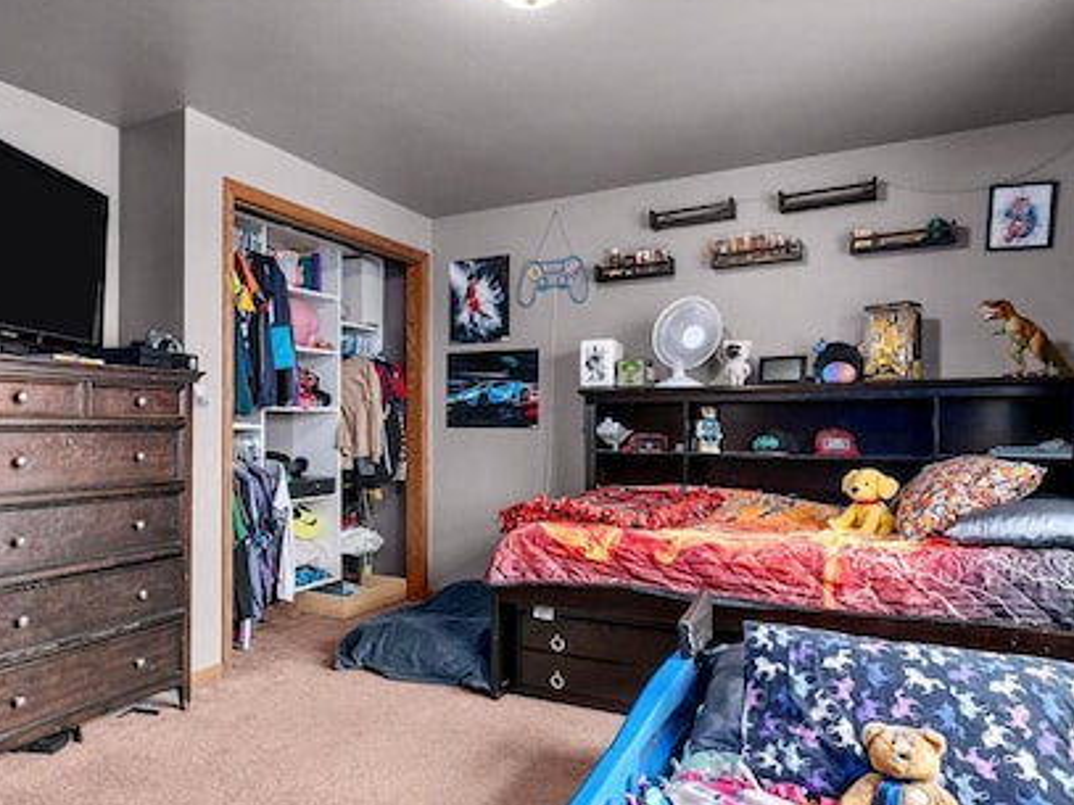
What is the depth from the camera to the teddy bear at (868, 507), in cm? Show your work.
Opposite edges: (828, 521), (895, 521)
Real size across the view ≈ 26.2 cm
Apparent size = 895 − 828 = 67 px
Focal length ≈ 770 px
Depth = focal length × real size / apparent size = 770 × 26.2 / 67 = 301.1 cm
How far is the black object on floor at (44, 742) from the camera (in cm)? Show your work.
Opposite edges: (17, 751), (81, 728)
Real size across the view ≈ 22.7 cm
Apparent size = √((81 − 17)² + (751 − 728)²) = 68 px
Depth = focal length × real size / apparent size = 770 × 22.7 / 68 = 257.0 cm
